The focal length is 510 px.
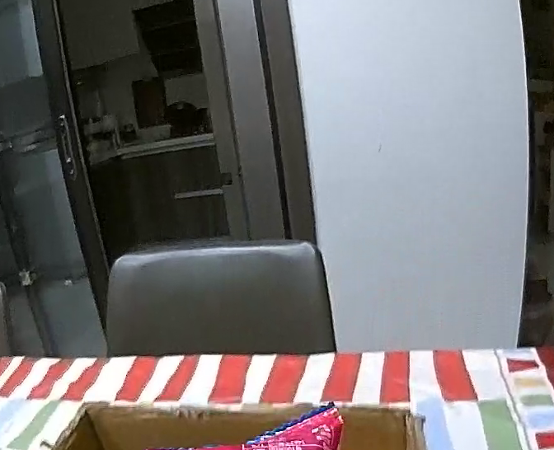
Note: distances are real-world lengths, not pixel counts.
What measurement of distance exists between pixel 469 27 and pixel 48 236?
1.520 metres

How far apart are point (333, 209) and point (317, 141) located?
0.193 meters

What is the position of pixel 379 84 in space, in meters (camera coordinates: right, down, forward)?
(0.263, -0.373, 1.273)

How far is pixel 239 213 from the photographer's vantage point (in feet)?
5.699

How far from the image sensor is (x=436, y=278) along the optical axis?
4.581 feet

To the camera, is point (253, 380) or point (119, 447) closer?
point (119, 447)

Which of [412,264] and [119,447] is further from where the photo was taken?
[412,264]

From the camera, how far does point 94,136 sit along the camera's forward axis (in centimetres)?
376.8

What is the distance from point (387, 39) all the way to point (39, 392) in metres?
1.116

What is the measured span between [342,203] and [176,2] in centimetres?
264.6

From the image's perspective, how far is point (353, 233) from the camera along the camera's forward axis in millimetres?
1400

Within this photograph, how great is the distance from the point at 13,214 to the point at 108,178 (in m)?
1.847

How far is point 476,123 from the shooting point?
125.6cm

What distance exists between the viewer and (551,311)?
2.182 meters

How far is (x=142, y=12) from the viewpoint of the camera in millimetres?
3409

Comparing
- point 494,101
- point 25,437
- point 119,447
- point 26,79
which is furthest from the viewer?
point 26,79

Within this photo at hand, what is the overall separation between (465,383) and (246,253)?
0.394 meters

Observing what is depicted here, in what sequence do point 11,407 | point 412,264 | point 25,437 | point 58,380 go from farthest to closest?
point 412,264 > point 58,380 > point 11,407 > point 25,437

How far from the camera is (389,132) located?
4.280ft

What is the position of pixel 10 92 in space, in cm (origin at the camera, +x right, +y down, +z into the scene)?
(-90.4, -50.8, 156.8)

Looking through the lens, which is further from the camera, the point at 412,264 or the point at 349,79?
the point at 412,264

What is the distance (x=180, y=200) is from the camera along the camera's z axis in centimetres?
361.9

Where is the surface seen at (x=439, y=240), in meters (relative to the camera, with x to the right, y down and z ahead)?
(0.449, 0.029, 1.364)
